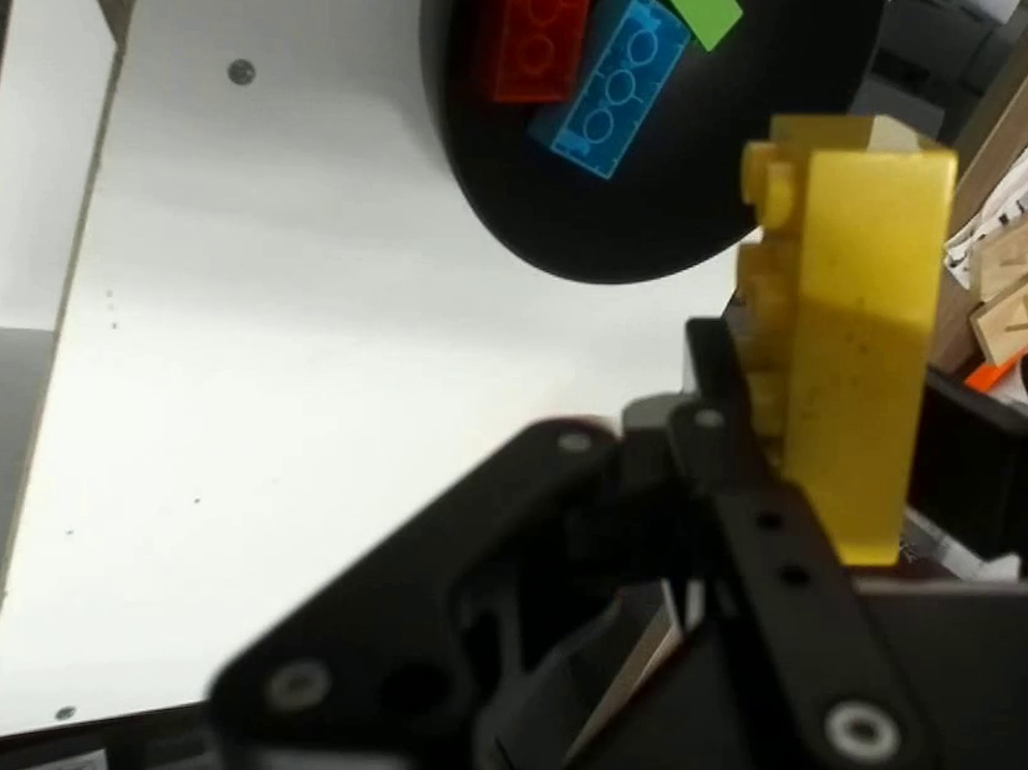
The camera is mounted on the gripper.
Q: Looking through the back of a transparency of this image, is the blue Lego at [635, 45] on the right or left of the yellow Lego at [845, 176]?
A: right
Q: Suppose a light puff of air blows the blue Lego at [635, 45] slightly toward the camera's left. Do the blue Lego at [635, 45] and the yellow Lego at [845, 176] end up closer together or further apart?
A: further apart
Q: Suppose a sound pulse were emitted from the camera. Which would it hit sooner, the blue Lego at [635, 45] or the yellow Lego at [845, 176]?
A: the yellow Lego
